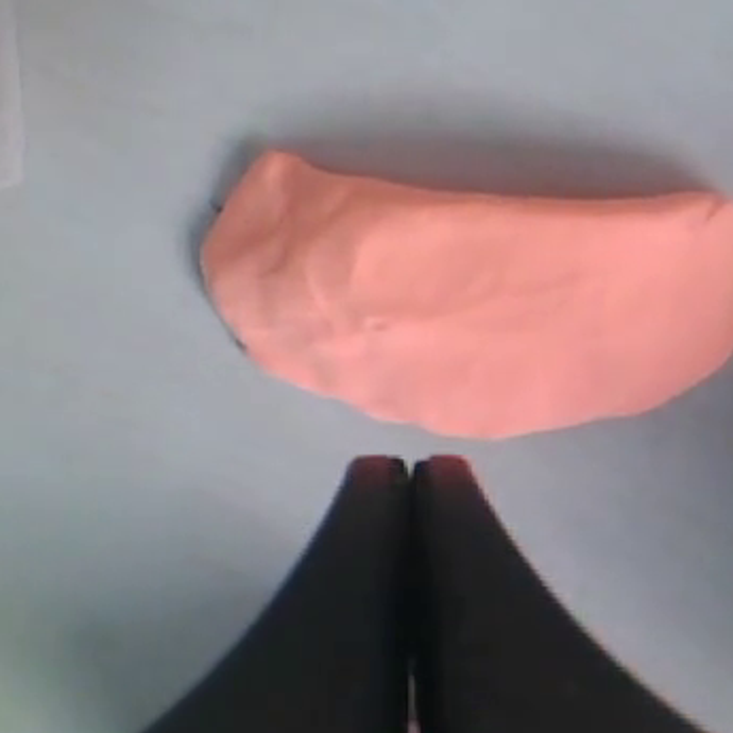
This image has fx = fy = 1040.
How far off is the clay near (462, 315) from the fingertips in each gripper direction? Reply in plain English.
Seen from the gripper's frame, the fingertips reach the clay near (462, 315) by moving 0.4 inches to the right, 0.1 inches up and 2.1 inches forward.
